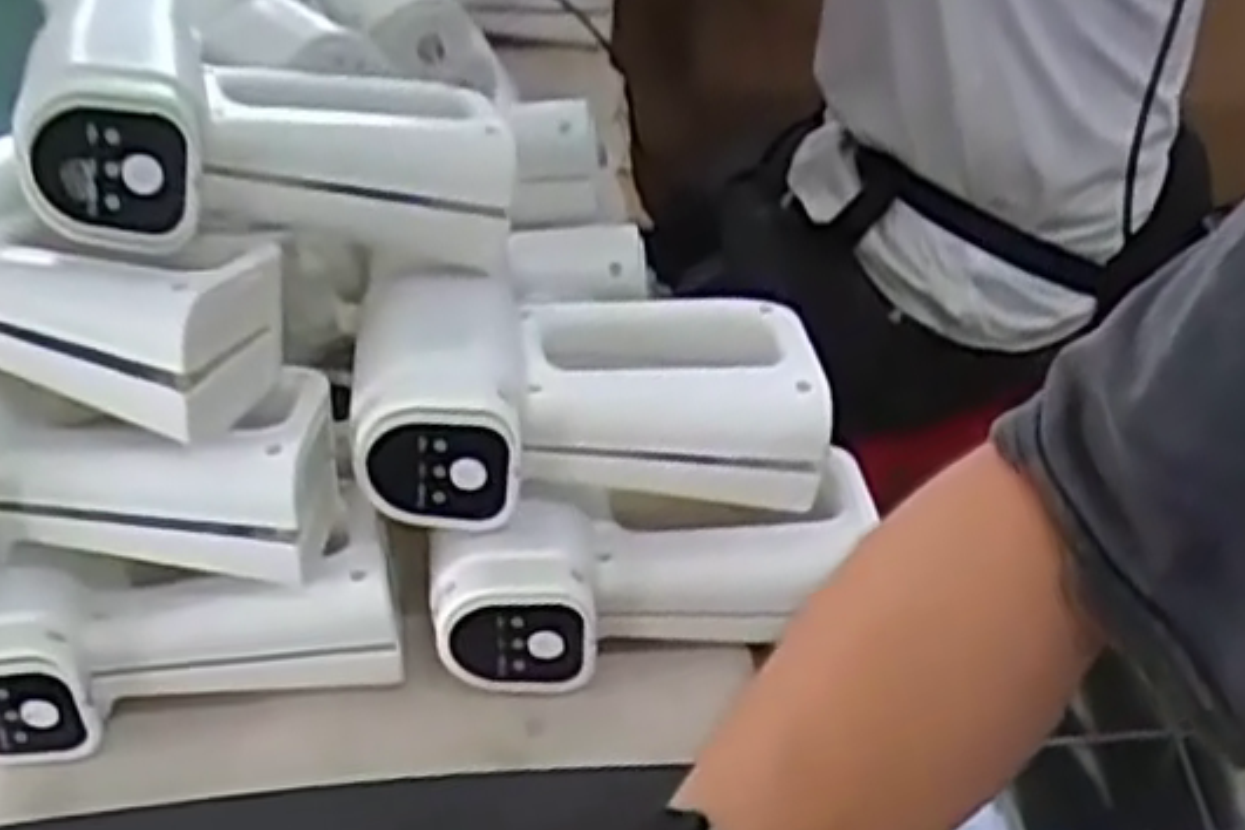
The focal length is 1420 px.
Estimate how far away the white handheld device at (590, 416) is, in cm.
57.3
